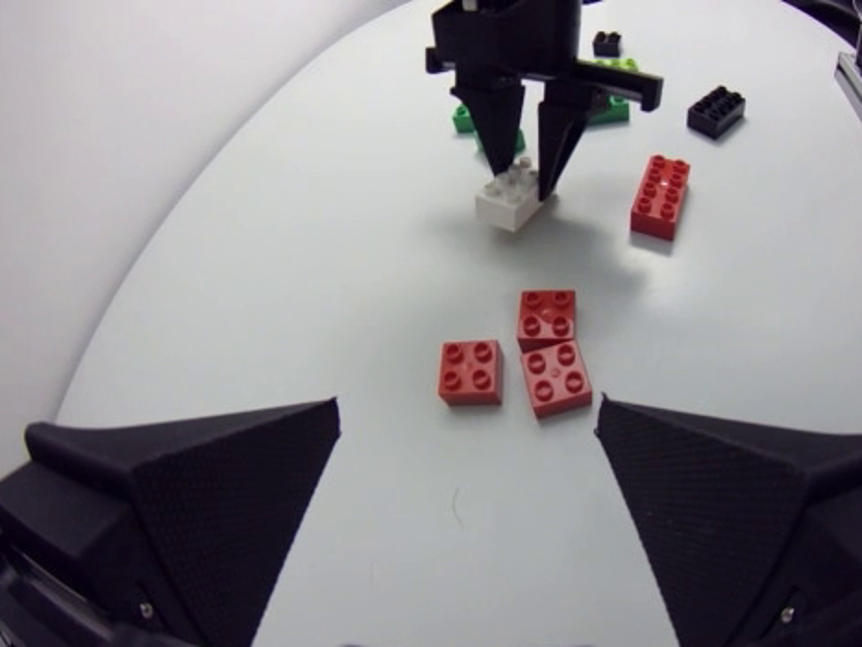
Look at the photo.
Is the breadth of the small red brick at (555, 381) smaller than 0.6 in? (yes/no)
No

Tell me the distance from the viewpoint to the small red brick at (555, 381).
20.8 cm

